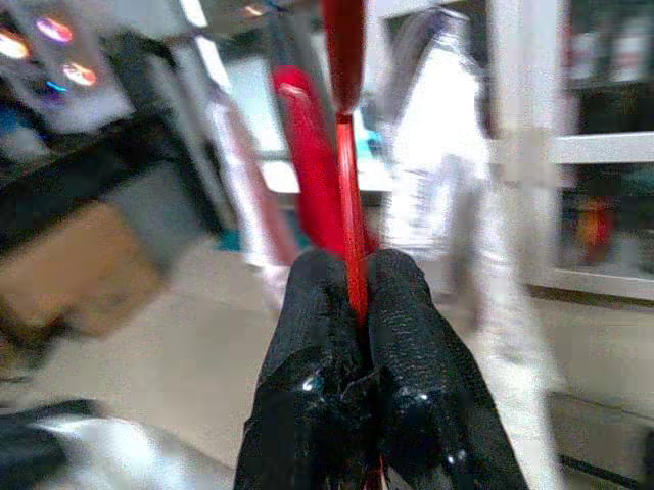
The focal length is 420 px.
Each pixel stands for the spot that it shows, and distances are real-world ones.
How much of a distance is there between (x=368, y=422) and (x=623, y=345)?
1.139m

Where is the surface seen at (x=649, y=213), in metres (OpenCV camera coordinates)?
(0.723, -0.059, 0.922)

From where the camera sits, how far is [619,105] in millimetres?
854

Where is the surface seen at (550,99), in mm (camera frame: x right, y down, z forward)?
(467, -297, 862)

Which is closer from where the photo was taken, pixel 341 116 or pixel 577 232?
pixel 341 116

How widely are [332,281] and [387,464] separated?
0.105ft

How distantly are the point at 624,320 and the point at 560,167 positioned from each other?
1.381 feet

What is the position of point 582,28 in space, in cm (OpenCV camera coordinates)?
(51.9, -43.4, 83.5)

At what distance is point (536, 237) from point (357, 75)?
1079 mm

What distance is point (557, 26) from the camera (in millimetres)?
800

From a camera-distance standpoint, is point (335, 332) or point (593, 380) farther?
point (593, 380)

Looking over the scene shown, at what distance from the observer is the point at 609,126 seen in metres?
0.873

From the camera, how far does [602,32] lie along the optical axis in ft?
2.742

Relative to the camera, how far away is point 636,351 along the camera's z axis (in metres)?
0.927

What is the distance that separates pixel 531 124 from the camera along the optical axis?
89.7cm

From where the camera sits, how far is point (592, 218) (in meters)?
0.991

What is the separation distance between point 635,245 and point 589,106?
0.364m

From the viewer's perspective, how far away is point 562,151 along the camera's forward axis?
899 mm

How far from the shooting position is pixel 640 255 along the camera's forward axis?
983mm
